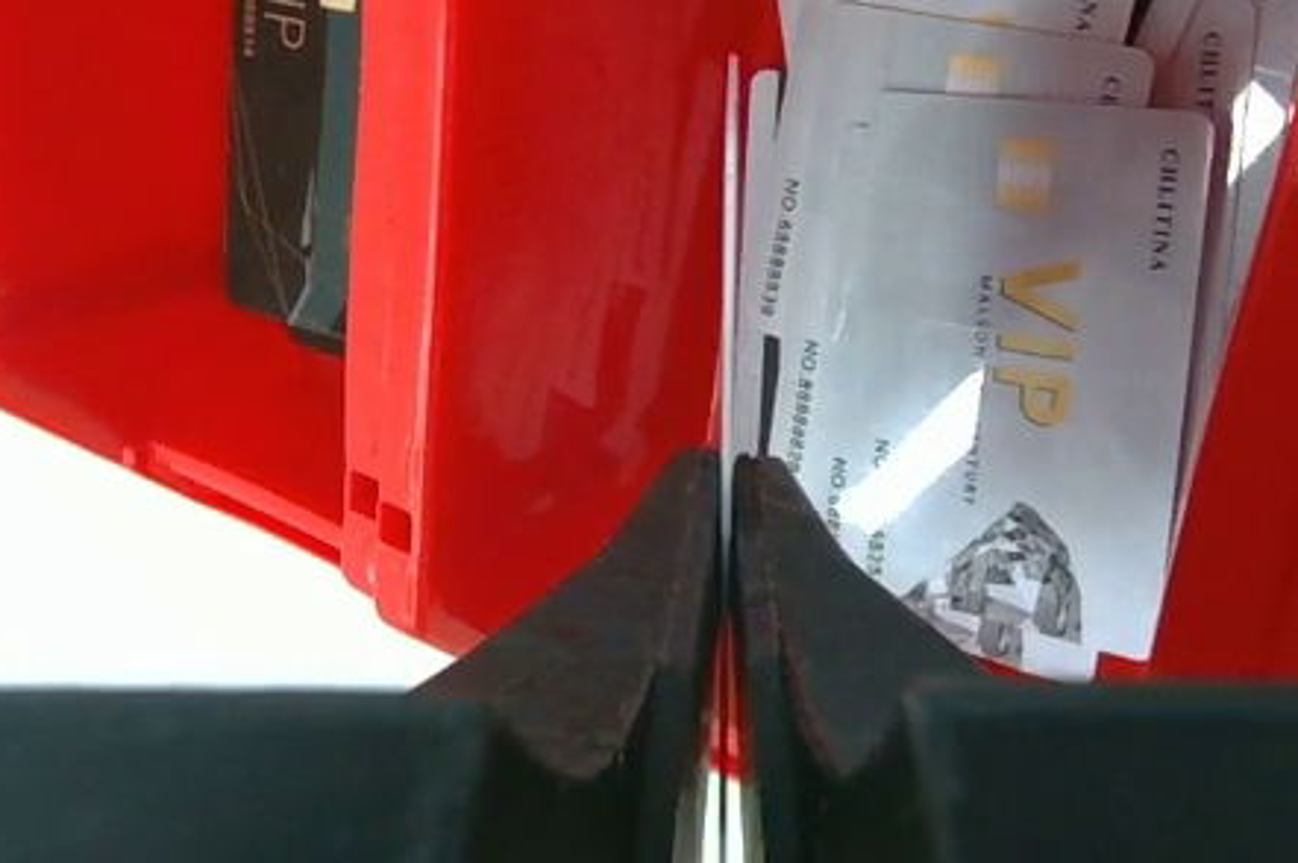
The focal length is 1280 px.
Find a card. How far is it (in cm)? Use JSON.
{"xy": [979, 447], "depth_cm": 20.9}
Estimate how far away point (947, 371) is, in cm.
21.0
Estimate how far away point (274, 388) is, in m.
0.289
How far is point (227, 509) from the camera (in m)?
0.275
